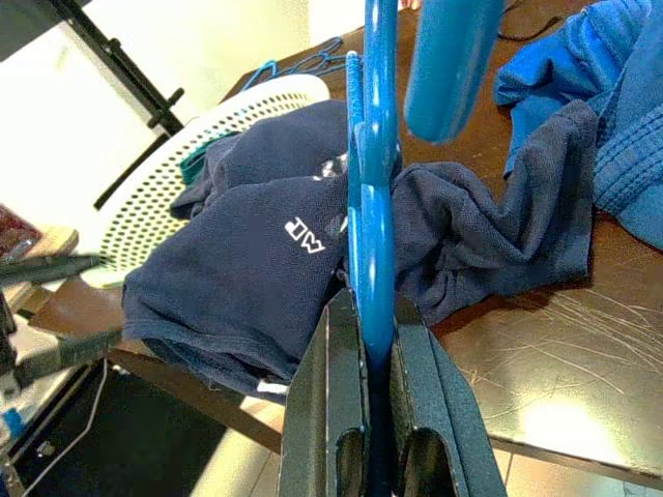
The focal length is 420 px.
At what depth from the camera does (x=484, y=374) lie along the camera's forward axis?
0.204 m

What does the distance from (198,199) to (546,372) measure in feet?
1.104

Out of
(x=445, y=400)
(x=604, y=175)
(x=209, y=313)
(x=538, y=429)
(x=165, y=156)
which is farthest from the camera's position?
(x=165, y=156)

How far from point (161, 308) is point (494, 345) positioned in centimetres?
20.4

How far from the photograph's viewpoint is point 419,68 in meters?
0.062

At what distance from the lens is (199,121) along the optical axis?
1.764 ft

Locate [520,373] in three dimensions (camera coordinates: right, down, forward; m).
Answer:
(0.091, 0.062, 0.196)

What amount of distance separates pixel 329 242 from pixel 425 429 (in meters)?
0.169

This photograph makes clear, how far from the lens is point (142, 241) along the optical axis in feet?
1.611

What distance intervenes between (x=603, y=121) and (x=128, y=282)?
1.018 ft

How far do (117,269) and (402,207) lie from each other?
32.2cm

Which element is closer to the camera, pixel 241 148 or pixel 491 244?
pixel 491 244

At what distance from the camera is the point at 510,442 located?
0.593 ft

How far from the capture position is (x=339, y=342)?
0.262 feet

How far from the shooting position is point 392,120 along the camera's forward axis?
0.289 ft

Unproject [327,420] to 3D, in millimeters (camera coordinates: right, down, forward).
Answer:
(0, 28, 66)

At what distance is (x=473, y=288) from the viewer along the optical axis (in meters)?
0.229

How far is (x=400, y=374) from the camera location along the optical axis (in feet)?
0.243

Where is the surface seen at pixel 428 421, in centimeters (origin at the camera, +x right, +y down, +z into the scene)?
(1.6, 2.8, 6.5)

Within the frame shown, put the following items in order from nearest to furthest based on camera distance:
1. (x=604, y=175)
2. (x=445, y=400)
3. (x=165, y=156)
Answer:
(x=445, y=400), (x=604, y=175), (x=165, y=156)

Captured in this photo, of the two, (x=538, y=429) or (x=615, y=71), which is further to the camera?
(x=615, y=71)

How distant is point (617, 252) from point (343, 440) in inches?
8.27

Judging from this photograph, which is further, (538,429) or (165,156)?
(165,156)
